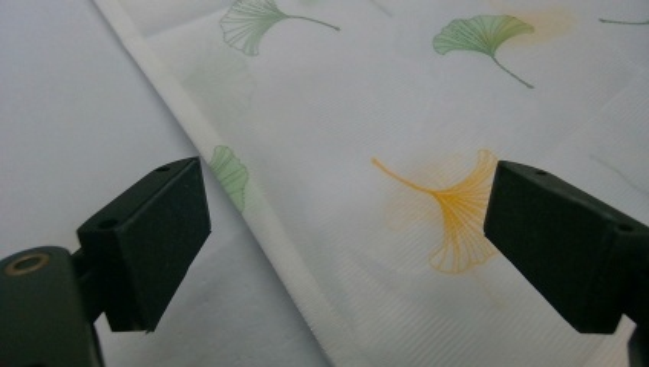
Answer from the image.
Prompt: The cloth at pixel (253, 222) — depth?
Response: 5.1 inches.

Prompt: Camera distance of the surface at (259, 207)?
Response: 5.2 inches.

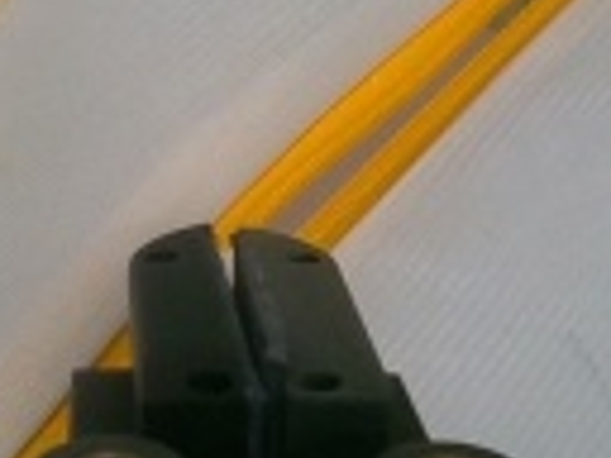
Prompt: The orange zipper at pixel (474, 35) — depth?
Response: 6.5 inches.

Prompt: Camera distance of the surface at (16, 231)?
Response: 5.3 inches.

